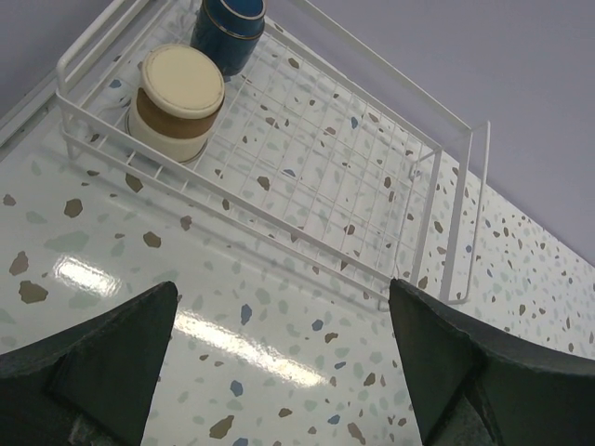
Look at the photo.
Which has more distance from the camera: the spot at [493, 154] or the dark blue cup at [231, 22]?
The spot at [493, 154].

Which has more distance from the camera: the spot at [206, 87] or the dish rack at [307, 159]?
The dish rack at [307, 159].

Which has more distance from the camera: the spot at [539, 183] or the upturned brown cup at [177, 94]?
The spot at [539, 183].

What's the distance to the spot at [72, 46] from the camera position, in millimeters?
241 mm.

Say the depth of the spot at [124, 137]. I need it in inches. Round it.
11 in.

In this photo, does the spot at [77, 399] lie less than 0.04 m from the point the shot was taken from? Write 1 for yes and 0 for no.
0

